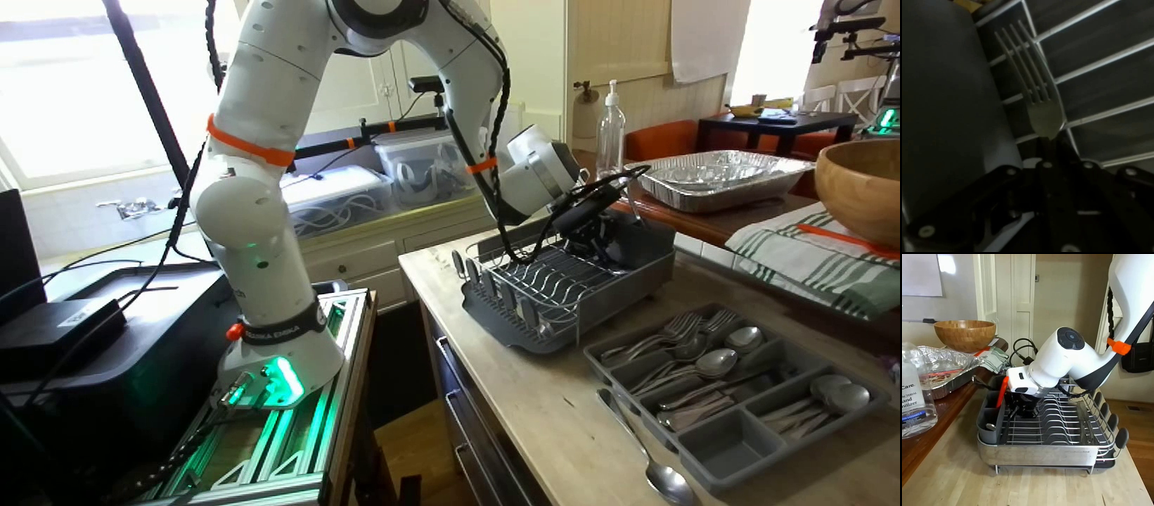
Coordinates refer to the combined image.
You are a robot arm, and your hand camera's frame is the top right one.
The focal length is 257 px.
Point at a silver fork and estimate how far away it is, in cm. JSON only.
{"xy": [1045, 117], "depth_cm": 17.8}
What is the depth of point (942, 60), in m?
0.142
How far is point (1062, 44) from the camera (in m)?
0.177
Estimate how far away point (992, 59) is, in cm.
19.5
